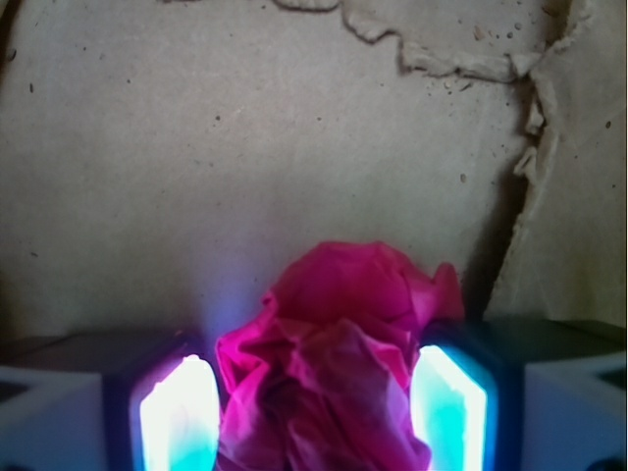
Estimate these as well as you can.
how far away is the spot at pixel 445,230 from the camera in this shot
Answer in a sentence. Answer: The estimated depth of the spot at pixel 445,230 from the camera is 7.1 centimeters.
Report the depth value at the spot at pixel 178,138. Answer in a sentence. Answer: In camera coordinates, the spot at pixel 178,138 has a depth of 6.5 centimeters.
camera to the spot at pixel 186,171 distance pls
Answer in a sentence. Answer: The camera sees the spot at pixel 186,171 at a depth of 6.6 centimeters.
Distance of the spot at pixel 186,171 relative to the spot at pixel 528,243? Answer in a sentence. Answer: The straight-line distance between the spot at pixel 528,243 and the spot at pixel 186,171 is 7.6 centimeters.
